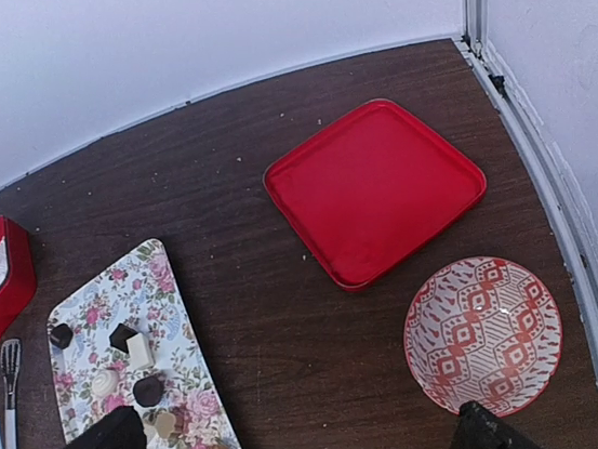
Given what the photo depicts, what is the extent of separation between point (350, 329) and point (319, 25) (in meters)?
0.437

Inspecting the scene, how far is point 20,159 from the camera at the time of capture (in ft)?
2.200

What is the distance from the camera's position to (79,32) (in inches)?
18.22

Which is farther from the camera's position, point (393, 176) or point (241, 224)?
point (241, 224)

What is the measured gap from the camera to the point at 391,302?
315 mm

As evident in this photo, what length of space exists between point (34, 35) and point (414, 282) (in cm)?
67.0

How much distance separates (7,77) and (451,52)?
766 millimetres

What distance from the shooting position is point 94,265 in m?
0.450

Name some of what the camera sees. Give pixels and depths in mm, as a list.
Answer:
- shallow bowl (483, 334): 242 mm
- flat rectangular tray (173, 301): 377 mm
- chocolate (148, 390): 312 mm
- matching red lid (373, 188): 379 mm

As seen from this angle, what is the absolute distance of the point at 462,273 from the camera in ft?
0.841

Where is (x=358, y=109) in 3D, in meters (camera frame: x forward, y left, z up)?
(0.432, -0.073, 0.141)

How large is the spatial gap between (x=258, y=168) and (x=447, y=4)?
38.4 centimetres

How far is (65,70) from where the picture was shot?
515mm

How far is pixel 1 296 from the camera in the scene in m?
0.420

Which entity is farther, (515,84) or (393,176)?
(515,84)

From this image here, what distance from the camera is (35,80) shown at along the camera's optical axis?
0.517 meters

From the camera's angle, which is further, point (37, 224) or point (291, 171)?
point (37, 224)

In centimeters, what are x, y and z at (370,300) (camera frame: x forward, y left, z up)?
(32.2, -6.4, -6.8)
